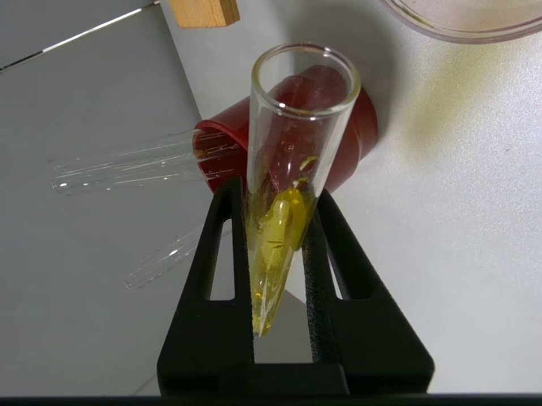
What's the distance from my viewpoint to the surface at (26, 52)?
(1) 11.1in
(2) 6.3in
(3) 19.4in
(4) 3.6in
1
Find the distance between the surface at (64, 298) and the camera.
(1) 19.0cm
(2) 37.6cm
2
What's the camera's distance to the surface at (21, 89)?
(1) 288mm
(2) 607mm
1
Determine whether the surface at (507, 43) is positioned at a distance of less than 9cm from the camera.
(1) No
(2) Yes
1
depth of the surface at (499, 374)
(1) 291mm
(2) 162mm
1
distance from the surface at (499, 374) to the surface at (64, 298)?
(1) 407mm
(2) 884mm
1
